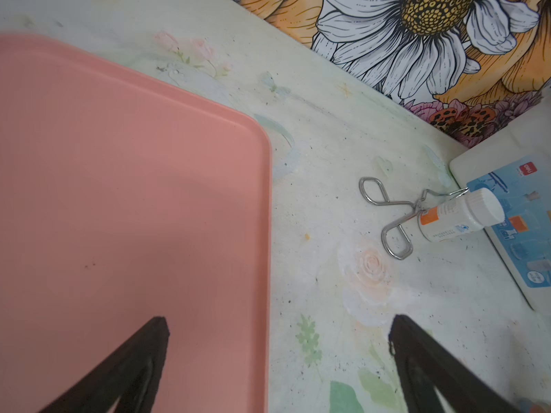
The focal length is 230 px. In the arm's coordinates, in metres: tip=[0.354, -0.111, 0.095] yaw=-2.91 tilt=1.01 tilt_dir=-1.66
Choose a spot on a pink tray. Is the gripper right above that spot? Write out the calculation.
Pink tray: at (101, 179)
Going straight down, the gripper lands at: (225, 328)
Error right in the picture ≈ -0.102 m
Error up in the picture ≈ 0.093 m
Picture right, in the arm's axes = (cos(yaw), sin(yaw)) = (cos(-2.91), sin(-2.91)) = (-0.973, -0.230)
Picture up, in the arm's axes = (-sin(yaw), cos(yaw)) = (0.230, -0.973)
Move = error right × picture right + error up × picture up = -0.102 × (-0.973, -0.230) + 0.093 × (0.230, -0.973) = (0.121, -0.067) m
Target = tip + move = (0.354, -0.111) + (0.121, -0.067) = (0.475, -0.178) m
Distance to move = √(0.121² + (-0.067)²) = 0.138 m
Lined up (within 0.02 m)? 0.138 ≥ 0.02, so no
